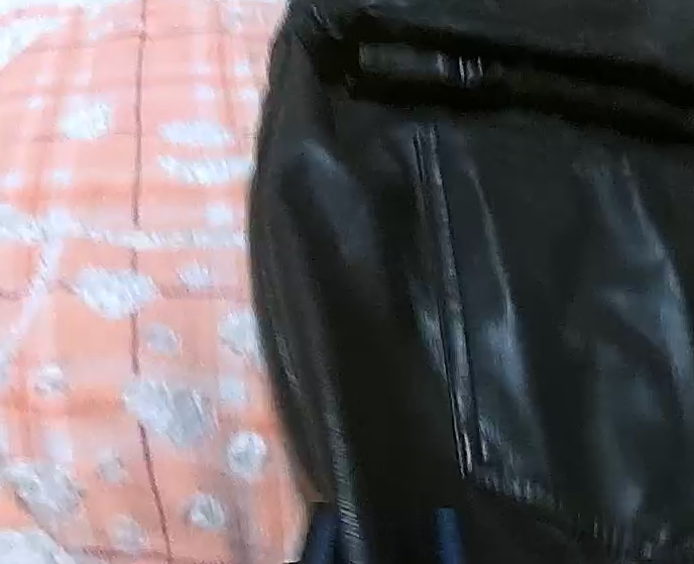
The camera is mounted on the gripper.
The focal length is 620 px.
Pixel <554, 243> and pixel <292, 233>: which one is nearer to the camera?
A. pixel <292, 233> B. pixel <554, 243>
A

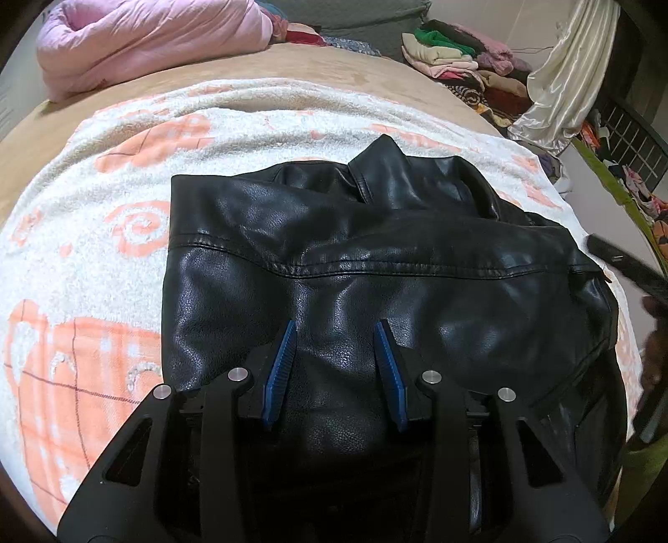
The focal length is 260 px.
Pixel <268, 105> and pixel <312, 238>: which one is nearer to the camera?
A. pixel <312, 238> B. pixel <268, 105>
A

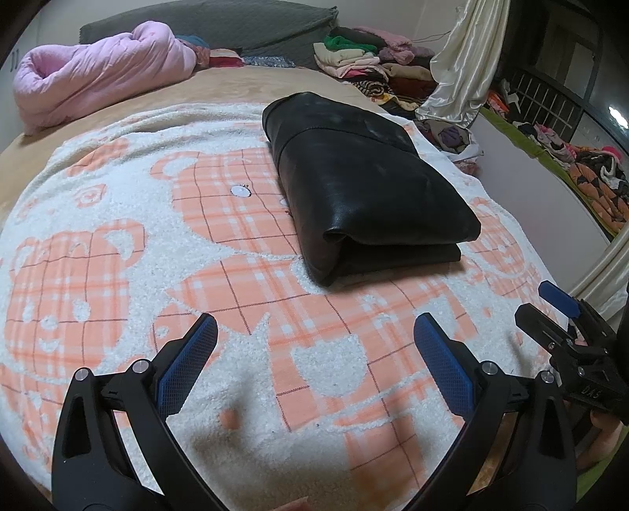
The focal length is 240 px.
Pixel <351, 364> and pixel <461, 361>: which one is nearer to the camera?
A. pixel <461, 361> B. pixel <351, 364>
A

